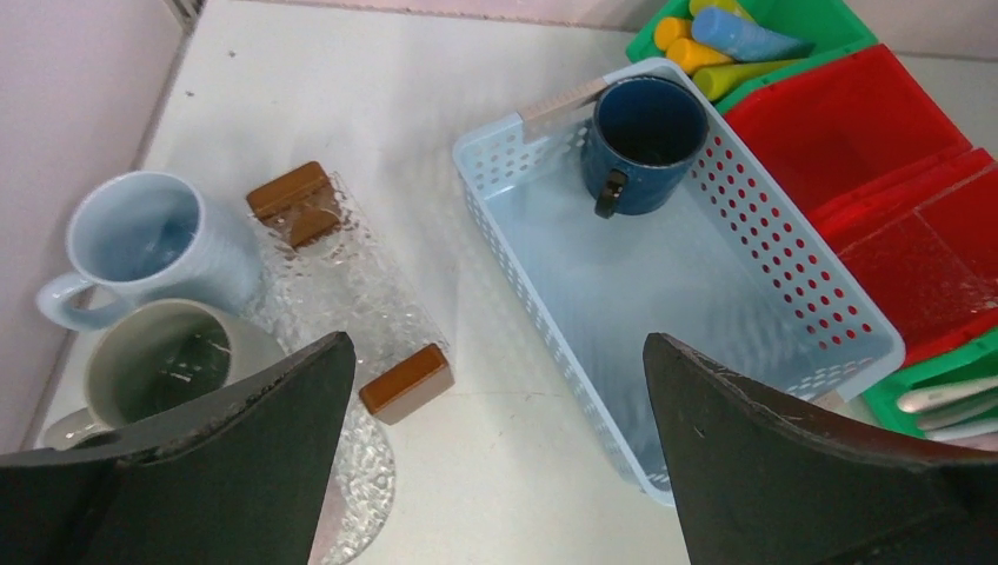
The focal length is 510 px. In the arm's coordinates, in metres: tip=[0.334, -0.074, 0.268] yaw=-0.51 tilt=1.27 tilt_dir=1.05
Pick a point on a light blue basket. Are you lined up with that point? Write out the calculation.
Light blue basket: at (716, 271)
Spot straight below the gripper: (490, 440)
Offset right in the image ≈ 0.196 m
Offset up in the image ≈ 0.142 m
Image right, in the arm's axes = (cos(yaw), sin(yaw)) = (cos(-0.51), sin(-0.51)) = (0.873, -0.488)
Image up, in the arm's axes = (-sin(yaw), cos(yaw)) = (0.488, 0.873)
Move = offset right · image right + offset up · image up = 0.196 · (0.873, -0.488) + 0.142 · (0.488, 0.873) = (0.240, 0.028) m
New position = tip + move = (0.334, -0.074) + (0.240, 0.028) = (0.574, -0.046) m
Distance to move = √(0.240² + 0.028²) = 0.242 m
Lined up (within 0.02 m)? 0.242 ≥ 0.02, so no
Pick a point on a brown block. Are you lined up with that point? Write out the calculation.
Brown block: at (417, 379)
Spot straight below the gripper: (490, 440)
Offset right in the image ≈ -0.047 m
Offset up in the image ≈ 0.030 m
Image right, in the arm's axes = (cos(yaw), sin(yaw)) = (cos(-0.51), sin(-0.51)) = (0.873, -0.488)
Image up, in the arm's axes = (-sin(yaw), cos(yaw)) = (0.488, 0.873)
Move = offset right · image right + offset up · image up = -0.047 · (0.873, -0.488) + 0.030 · (0.488, 0.873) = (-0.026, 0.049) m
New position = tip + move = (0.334, -0.074) + (-0.026, 0.049) = (0.308, -0.025) m
Distance to move = √((-0.026)² + 0.049²) = 0.055 m
Lined up (within 0.02 m)? 0.055 ≥ 0.02, so no
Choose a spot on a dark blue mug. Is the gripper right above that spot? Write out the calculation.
Dark blue mug: at (646, 135)
Spot straight below the gripper: (490, 440)
Offset right in the image ≈ 0.138 m
Offset up in the image ≈ 0.258 m
Image right, in the arm's axes = (cos(yaw), sin(yaw)) = (cos(-0.51), sin(-0.51)) = (0.873, -0.488)
Image up, in the arm's axes = (-sin(yaw), cos(yaw)) = (0.488, 0.873)
Move = offset right · image right + offset up · image up = 0.138 · (0.873, -0.488) + 0.258 · (0.488, 0.873) = (0.246, 0.158) m
New position = tip + move = (0.334, -0.074) + (0.246, 0.158) = (0.580, 0.084) m
Distance to move = √(0.246² + 0.158²) = 0.292 m
Lined up (within 0.02 m)? 0.292 ≥ 0.02, so no
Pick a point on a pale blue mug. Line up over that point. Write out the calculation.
Pale blue mug: at (160, 244)
Spot straight below the gripper: (490, 440)
Offset right in the image ≈ -0.276 m
Offset up in the image ≈ 0.153 m
Image right, in the arm's axes = (cos(yaw), sin(yaw)) = (cos(-0.51), sin(-0.51)) = (0.873, -0.488)
Image up, in the arm's axes = (-sin(yaw), cos(yaw)) = (0.488, 0.873)
Move = offset right · image right + offset up · image up = -0.276 · (0.873, -0.488) + 0.153 · (0.488, 0.873) = (-0.166, 0.268) m
New position = tip + move = (0.334, -0.074) + (-0.166, 0.268) = (0.168, 0.194) m
Distance to move = √((-0.166)² + 0.268²) = 0.315 m
Lined up already (within 0.02 m)? 0.315 ≥ 0.02, so no
